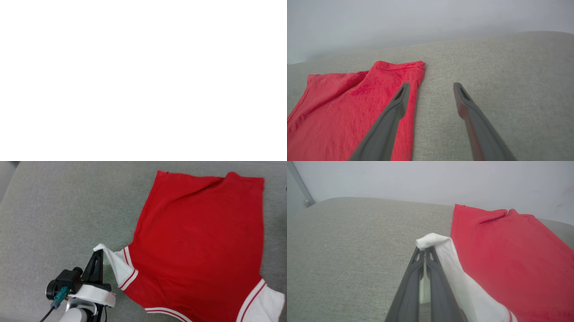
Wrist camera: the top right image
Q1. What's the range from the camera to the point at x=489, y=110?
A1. 17.4cm

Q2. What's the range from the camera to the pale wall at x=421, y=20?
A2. 37.0cm

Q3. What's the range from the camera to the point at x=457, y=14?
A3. 35.0cm

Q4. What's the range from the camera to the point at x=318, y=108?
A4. 23.3cm

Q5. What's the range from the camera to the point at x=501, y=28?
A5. 39.3cm

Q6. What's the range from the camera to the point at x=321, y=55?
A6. 53.6cm

